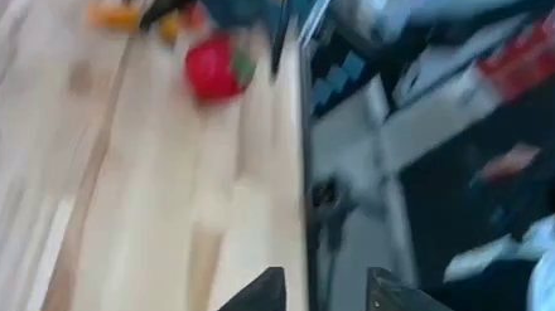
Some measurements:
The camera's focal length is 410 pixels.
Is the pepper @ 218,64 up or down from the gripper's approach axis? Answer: Move the gripper up.
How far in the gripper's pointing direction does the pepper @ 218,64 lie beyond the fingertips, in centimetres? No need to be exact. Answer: Around 31 cm to go.
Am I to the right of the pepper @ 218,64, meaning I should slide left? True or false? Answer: true
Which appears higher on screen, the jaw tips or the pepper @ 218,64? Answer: The pepper @ 218,64 is higher in the image.
